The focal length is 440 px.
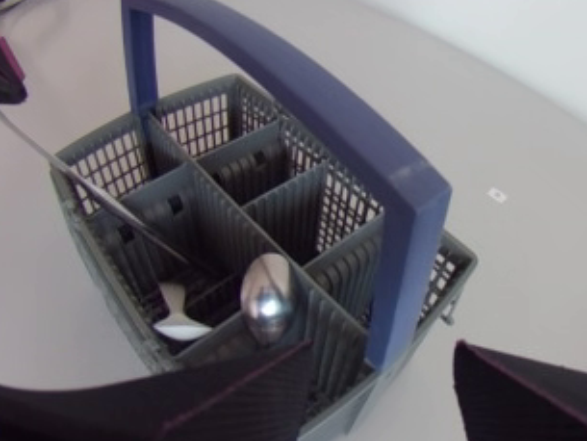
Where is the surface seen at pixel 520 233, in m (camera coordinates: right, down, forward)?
(0.215, 0.012, 0.378)

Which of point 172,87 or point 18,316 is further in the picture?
point 172,87

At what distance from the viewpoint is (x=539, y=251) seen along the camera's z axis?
364 millimetres

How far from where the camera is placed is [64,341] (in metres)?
0.29

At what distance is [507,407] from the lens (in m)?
0.08

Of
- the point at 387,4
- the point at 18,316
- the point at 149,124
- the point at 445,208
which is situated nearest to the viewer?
the point at 445,208

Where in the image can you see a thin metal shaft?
[79, 181]

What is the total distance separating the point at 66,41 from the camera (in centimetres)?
60.9

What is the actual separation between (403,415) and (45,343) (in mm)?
270

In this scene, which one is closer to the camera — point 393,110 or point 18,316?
point 18,316

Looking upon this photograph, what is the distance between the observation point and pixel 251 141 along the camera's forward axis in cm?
27.9

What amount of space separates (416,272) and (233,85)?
0.23 metres

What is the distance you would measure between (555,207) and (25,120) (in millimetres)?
633

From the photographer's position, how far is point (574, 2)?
0.46 metres

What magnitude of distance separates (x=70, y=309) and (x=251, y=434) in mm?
290

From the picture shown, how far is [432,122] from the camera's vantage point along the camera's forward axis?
19.16 inches

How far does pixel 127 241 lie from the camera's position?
252 mm

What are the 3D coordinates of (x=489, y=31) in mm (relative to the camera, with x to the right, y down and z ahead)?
(291, -301, 587)
